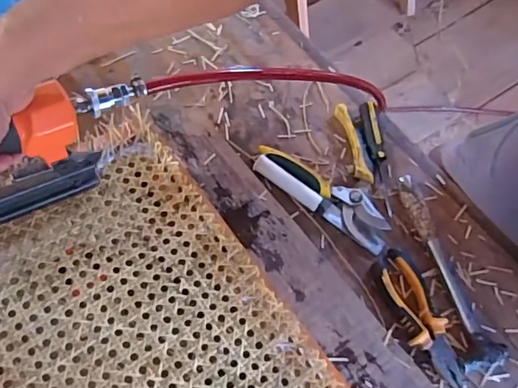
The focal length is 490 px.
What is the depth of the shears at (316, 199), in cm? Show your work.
Opposite edges: (258, 155), (388, 246)
Actual size across the line of sight: about 20.0 cm
Size in the image = sqrt((388 - 258)^2 + (246 - 155)^2) = 159 px
Depth = focal length * actual size / size in the image = 490 * 20.0 / 159 = 61.6 cm
